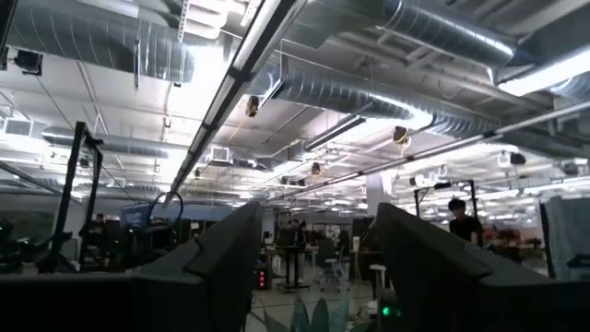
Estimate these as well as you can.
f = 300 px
the spot at (431, 272)/the spot at (560, 41) closer to camera - The spot at (431, 272).
the spot at (251, 180) depth - 5.78m.
proximity winner the spot at (560, 219) vs the spot at (15, 74) - The spot at (15, 74).
the spot at (358, 168) range from camera - 5.55m.
